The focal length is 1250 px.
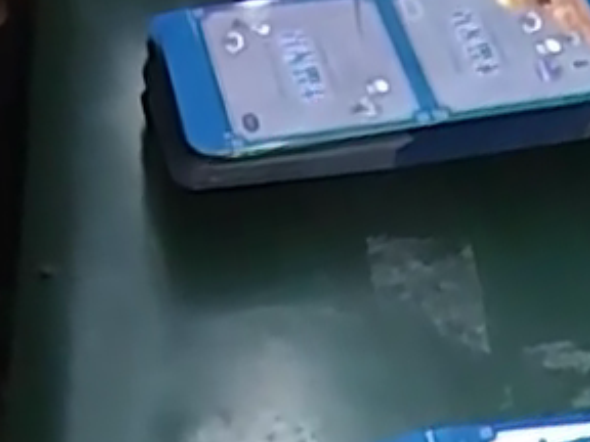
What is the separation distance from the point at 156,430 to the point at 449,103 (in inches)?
6.48

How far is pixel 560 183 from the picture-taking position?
53.1 cm

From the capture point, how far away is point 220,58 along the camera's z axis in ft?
1.645

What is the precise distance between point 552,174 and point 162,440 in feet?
0.672

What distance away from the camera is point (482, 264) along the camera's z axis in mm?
499

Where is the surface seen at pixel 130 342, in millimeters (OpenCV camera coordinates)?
(-60, 45, 473)

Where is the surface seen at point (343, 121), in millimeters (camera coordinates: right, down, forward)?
(18, -38, 477)

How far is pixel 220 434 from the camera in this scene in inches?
17.46

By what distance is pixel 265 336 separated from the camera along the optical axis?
477 mm

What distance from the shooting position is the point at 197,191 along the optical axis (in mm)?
512

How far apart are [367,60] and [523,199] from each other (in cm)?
9.0

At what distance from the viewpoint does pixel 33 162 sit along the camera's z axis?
51.5cm

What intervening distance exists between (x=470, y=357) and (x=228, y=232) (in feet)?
0.369

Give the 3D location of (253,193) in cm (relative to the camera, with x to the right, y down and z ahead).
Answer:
(-1.7, -1.1, 51.7)

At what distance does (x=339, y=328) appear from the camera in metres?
0.475

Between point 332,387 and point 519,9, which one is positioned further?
point 519,9

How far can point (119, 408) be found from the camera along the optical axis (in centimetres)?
45.0

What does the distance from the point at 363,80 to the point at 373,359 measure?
0.110 meters

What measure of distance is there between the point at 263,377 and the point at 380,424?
1.91 inches

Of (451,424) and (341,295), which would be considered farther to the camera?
(341,295)

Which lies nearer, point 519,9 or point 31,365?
point 31,365
